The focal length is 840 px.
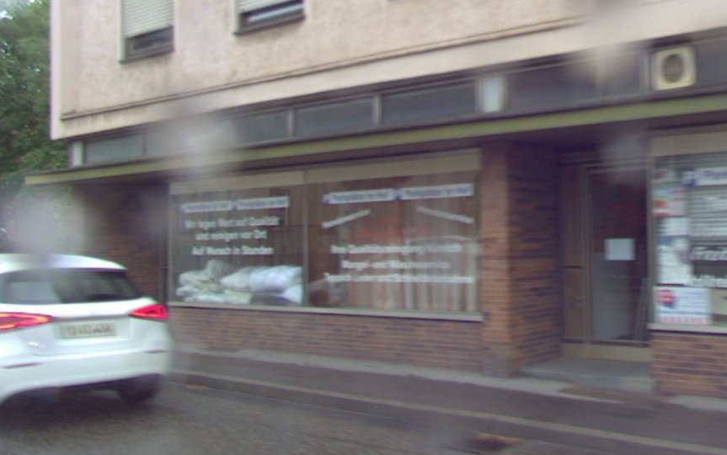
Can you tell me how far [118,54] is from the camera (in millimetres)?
13417

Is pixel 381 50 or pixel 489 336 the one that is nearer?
pixel 489 336

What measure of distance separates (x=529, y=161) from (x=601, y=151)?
775mm

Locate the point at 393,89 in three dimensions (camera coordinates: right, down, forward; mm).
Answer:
(335, -1463, 9280)

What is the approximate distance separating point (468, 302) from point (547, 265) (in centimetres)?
140

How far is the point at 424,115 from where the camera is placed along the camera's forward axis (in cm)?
902

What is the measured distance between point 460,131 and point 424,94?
135 centimetres

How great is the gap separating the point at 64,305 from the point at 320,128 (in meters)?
4.61

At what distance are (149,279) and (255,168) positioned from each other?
14.5 ft

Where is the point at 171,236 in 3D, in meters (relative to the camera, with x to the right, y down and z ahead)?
(-2.69, 0.12, 12.80)

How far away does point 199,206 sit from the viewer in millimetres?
12245

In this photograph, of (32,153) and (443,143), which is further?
(32,153)

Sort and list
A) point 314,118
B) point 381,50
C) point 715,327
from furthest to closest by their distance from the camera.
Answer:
point 314,118 > point 381,50 > point 715,327

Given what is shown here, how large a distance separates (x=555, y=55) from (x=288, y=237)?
7215 mm

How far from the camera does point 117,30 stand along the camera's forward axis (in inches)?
526

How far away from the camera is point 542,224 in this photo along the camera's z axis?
869cm

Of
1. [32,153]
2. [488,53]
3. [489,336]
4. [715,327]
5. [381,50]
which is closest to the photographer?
[715,327]

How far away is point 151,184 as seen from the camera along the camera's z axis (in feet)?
46.9

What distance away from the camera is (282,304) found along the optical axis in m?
10.9

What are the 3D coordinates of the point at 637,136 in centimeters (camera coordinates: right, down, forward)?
(276, -89, 819)

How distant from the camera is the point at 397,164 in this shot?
9.56m

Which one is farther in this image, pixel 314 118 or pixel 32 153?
pixel 32 153

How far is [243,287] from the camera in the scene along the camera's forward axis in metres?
11.7
